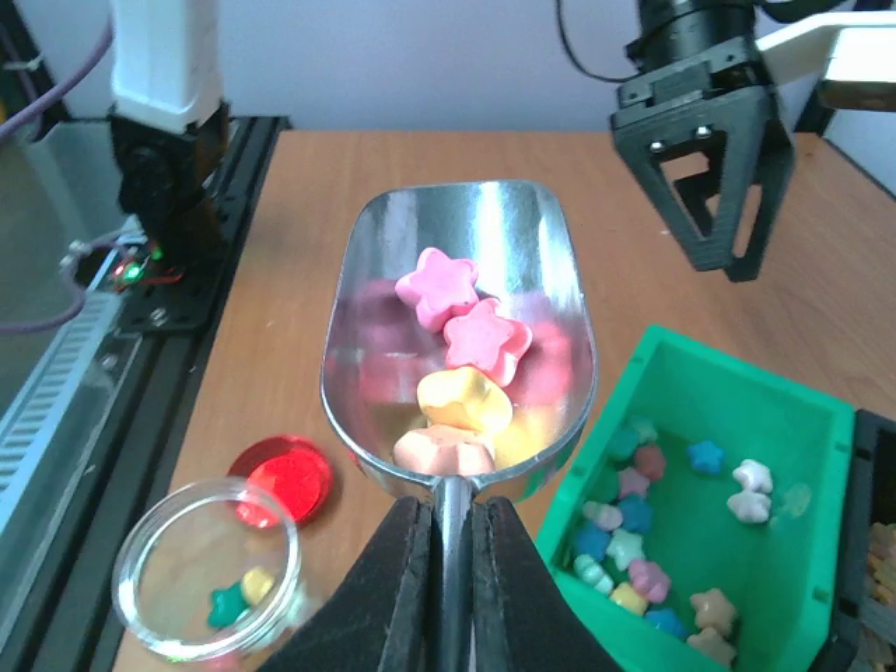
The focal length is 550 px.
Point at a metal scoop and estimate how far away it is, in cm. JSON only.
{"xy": [506, 224], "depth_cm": 15.4}
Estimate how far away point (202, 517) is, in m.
0.224
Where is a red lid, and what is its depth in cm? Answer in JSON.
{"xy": [287, 465], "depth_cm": 35.4}
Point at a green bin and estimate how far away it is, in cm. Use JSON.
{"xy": [773, 567], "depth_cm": 28.3}
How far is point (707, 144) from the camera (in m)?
0.260
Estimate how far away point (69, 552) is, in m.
0.317
